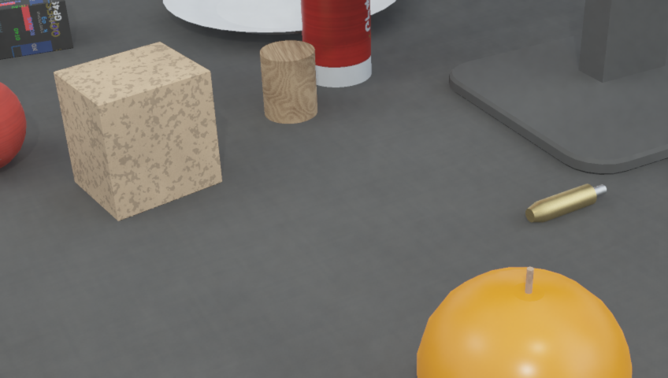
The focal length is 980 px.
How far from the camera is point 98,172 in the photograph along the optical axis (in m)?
0.55

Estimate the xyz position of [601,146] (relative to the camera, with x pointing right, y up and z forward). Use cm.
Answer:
(15.9, 2.5, 58.1)

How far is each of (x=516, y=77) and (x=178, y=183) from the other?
252 millimetres

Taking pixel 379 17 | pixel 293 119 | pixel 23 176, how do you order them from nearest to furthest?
pixel 23 176 < pixel 293 119 < pixel 379 17

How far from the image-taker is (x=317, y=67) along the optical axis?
2.261 feet

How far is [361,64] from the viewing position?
2.266 ft

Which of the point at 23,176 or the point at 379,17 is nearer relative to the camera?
the point at 23,176

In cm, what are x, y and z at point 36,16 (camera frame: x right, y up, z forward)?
(-22.9, 13.3, 75.2)

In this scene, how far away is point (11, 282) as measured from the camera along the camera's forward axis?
499 mm

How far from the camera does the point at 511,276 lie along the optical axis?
1.197ft

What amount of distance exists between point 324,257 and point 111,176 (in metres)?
0.13

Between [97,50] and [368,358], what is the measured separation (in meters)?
0.43

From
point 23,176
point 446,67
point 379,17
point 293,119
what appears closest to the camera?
point 23,176

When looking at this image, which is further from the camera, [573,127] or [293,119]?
[293,119]

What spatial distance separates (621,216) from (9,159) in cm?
35.9

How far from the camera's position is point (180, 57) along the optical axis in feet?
1.84

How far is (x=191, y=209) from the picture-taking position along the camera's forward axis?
55.4 centimetres

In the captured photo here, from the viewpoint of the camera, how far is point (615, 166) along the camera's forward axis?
567mm

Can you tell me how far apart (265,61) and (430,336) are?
1.018 ft

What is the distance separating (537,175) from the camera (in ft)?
1.88

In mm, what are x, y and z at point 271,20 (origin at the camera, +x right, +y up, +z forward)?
(-51, 139, 802)

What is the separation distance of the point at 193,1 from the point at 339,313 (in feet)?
1.44
